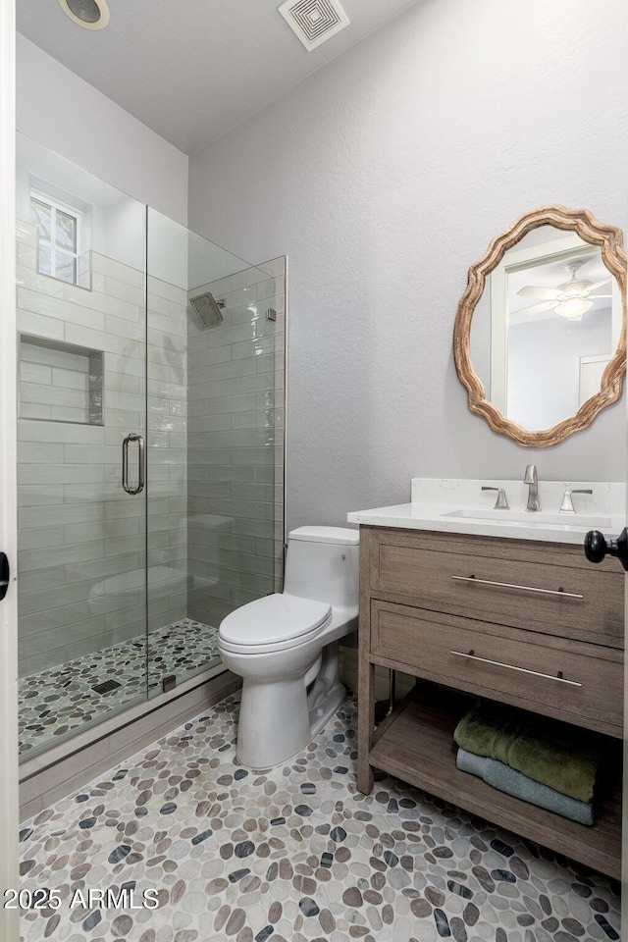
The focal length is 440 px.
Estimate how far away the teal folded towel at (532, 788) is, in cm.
114.6
